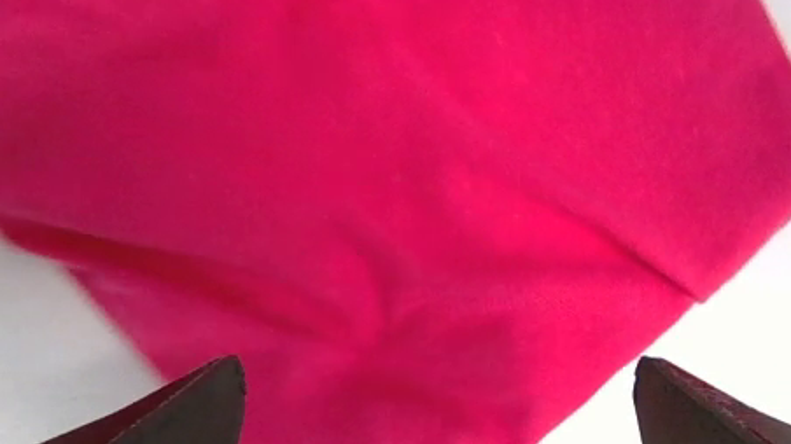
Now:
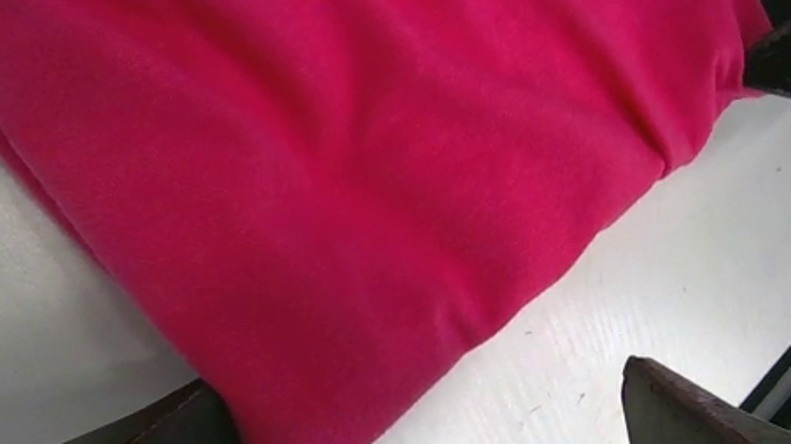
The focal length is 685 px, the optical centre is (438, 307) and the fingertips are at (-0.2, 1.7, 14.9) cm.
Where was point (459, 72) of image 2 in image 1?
[464, 266]
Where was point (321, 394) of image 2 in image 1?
out of view
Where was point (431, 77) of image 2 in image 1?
[439, 275]
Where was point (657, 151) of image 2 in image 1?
[678, 288]
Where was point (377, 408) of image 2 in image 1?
out of view
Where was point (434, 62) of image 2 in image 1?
[441, 263]
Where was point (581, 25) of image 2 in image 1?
[571, 208]
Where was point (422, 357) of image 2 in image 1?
out of view
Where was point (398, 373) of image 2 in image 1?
out of view
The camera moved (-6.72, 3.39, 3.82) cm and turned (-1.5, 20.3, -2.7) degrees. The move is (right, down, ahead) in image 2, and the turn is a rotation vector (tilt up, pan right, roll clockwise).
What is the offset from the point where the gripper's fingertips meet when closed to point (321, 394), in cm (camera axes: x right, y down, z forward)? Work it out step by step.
Match in image 1: out of view, so can't triangulate
Depth by eye: about 13.5 cm
Right of the camera = (x - centre x) * depth / focal length = (321 - 438) * 13.5 / 685 = -2.3 cm
Down from the camera = (y - centre y) * depth / focal length = (394 - 307) * 13.5 / 685 = 1.7 cm
From the fingertips = (right, down, depth) - fingertips = (-2.3, 1.7, 13.5) - (-0.2, 1.7, 14.9) = (-2.1, 0.0, -1.4) cm
Between the fingers? maybe
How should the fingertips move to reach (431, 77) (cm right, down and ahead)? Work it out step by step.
Match in image 1: (439, 275)
Lens distortion: small
Without the rotation = (439, 275) rotated by (1.5, -20.3, 2.7) degrees = (188, 248)
Parallax in x = 188 - 431 = -243 px
Pixels from centre = 188 - 438 = -250 px
Depth = (focal length * move right - pixels from centre * move ahead) / parallax = (685 * (-6.72) - (-250) * 3.82) / (-243) = (-4603.2 - (-955)) / (-243) = -3648.2 / (-243) = 15.0 cm
Right of the camera = (x - centre x) * depth / focal length = (431 - 438) * 15.0 / 685 = -0.2 cm
Down from the camera = (y - centre y) * depth / focal length = (77 - 307) * 15.0 / 685 = -5.0 cm
From the fingertips = (right, down, depth) - fingertips = (-0.2, -5.0, 15.0) - (-0.2, 1.7, 14.9) = (0.0, -6.7, 0.1) cm
Between the fingers? no
